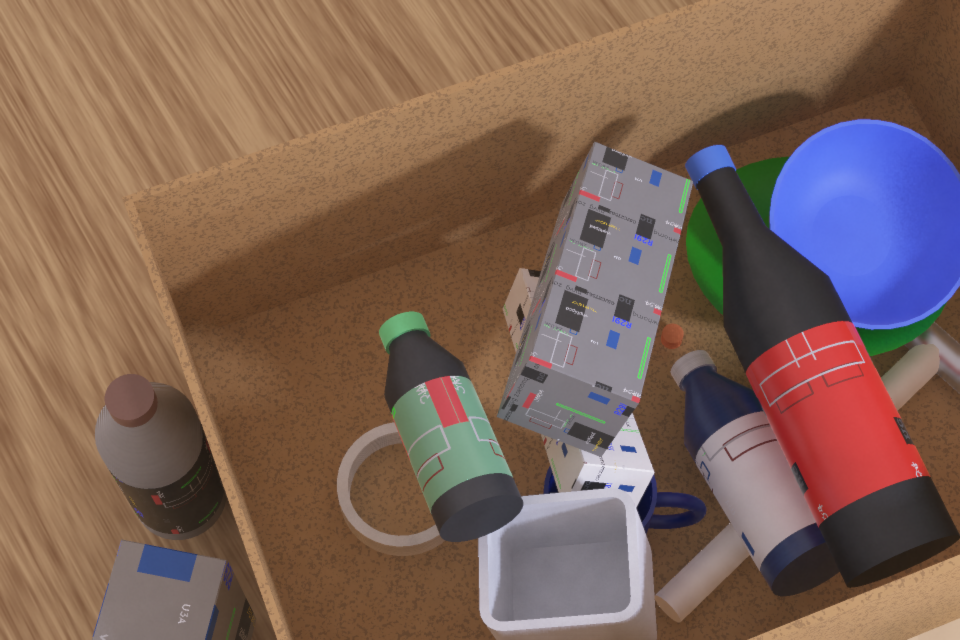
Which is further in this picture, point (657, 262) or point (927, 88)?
point (927, 88)

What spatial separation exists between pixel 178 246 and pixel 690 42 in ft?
1.211

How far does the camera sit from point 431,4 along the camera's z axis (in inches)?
54.46

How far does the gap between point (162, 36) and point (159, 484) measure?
1.429ft

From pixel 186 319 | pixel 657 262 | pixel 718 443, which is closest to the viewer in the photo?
pixel 657 262

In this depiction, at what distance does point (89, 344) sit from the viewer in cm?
126.4

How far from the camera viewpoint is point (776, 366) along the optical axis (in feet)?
3.544

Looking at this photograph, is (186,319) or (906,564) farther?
(186,319)

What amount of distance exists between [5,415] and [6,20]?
0.340 meters

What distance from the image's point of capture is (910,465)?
3.445ft

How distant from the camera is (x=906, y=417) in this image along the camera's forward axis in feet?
4.062

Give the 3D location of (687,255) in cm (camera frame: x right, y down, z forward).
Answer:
(15.0, -4.7, 124.1)

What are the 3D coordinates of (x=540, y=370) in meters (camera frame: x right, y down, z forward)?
(0.036, 0.030, 1.006)

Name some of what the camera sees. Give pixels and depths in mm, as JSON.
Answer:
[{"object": "bottle", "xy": [160, 457], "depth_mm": 1072}, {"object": "box", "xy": [597, 302], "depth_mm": 1038}]

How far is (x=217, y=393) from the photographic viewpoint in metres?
1.245

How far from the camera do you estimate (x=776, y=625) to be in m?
1.177

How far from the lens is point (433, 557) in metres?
1.196

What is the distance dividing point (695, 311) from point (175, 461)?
1.351 feet
